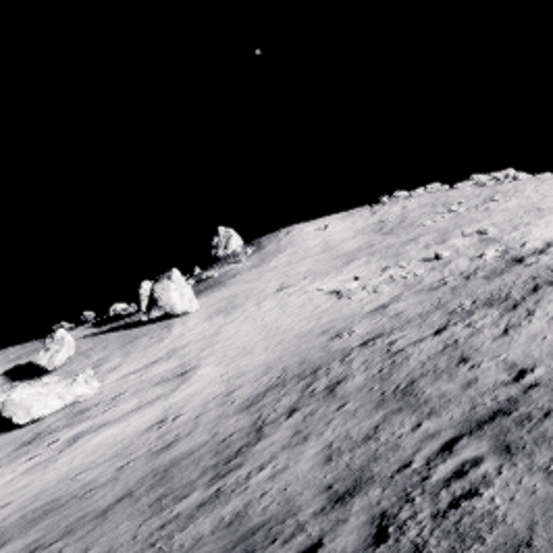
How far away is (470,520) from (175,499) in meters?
7.52

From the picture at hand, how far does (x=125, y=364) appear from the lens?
30.4 metres

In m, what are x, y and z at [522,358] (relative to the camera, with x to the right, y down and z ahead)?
(5.16, 1.74, 13.15)

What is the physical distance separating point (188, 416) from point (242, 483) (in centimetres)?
744

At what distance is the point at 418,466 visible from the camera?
31.9ft

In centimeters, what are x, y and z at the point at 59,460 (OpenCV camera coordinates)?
(-598, 532, 2056)

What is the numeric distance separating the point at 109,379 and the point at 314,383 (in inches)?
524

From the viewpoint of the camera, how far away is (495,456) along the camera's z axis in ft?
29.0

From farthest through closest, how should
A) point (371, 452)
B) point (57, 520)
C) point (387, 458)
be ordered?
point (57, 520), point (371, 452), point (387, 458)

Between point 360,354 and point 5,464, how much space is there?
11424 millimetres

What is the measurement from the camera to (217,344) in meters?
29.2

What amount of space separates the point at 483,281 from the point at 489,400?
47.4 feet

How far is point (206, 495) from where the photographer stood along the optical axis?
12.9 metres

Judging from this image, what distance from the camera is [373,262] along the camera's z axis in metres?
38.0

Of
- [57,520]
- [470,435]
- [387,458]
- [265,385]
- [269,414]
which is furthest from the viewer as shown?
[265,385]

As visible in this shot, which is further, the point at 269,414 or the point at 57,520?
the point at 269,414

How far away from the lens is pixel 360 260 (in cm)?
3988

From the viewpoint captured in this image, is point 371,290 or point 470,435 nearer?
point 470,435

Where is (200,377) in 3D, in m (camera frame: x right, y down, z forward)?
(-2.48, 3.65, 24.61)

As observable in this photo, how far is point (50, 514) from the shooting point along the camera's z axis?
1605 cm

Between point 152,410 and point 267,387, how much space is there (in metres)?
4.56

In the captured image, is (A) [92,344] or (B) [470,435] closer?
(B) [470,435]

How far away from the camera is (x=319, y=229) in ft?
192
